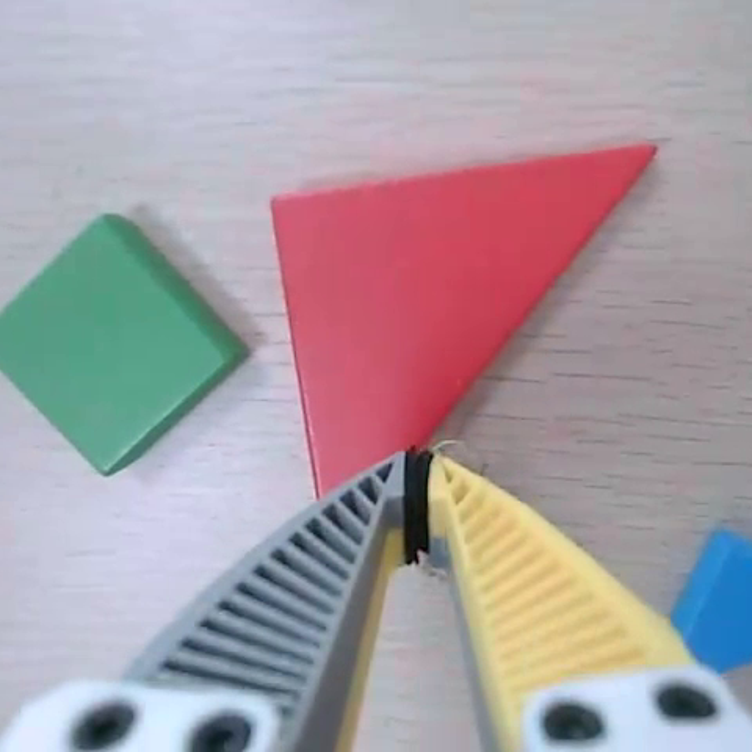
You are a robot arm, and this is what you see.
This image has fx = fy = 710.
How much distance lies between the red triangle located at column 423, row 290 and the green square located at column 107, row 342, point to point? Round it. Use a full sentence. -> In the real scene, the red triangle and the green square are separated by 2 inches, point to point.
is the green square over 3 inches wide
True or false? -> false
